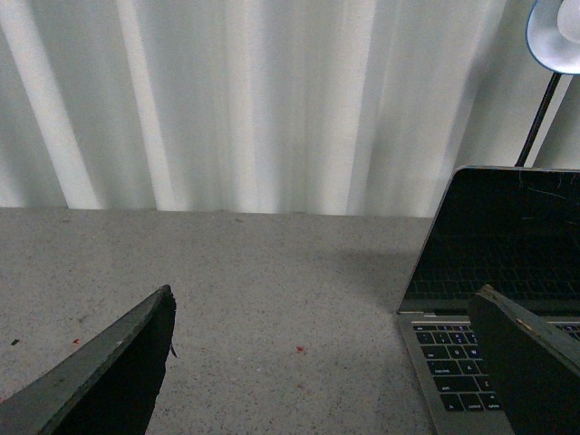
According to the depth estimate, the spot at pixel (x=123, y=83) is 53.4 cm from the camera.
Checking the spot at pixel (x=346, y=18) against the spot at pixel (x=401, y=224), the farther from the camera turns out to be the spot at pixel (x=401, y=224).
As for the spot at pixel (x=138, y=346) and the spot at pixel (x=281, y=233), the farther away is the spot at pixel (x=281, y=233).
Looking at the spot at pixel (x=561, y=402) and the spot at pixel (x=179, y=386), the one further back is the spot at pixel (x=179, y=386).
